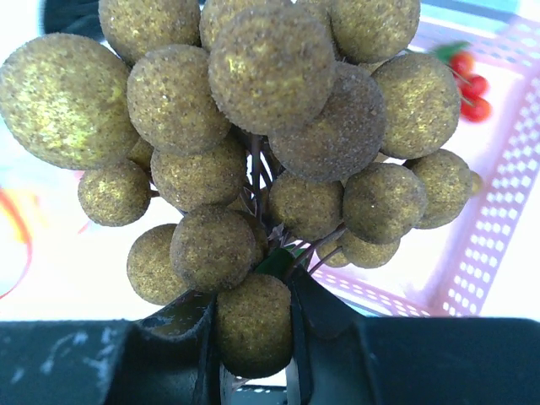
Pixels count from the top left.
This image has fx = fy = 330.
Which is nearer in depth, point <38, 261> or point <420, 21>? Answer in a sentence.
Answer:
The nearer one is point <420, 21>.
Going by depth from the camera, is point <36, 53> the nearer one relative to point <483, 178>?
Answer:
yes
How much further from the lens than point <439, 156> is point <367, 285>? [centimetres] Answer in a sentence.
Answer:
Point <367, 285> is 27.1cm farther back.
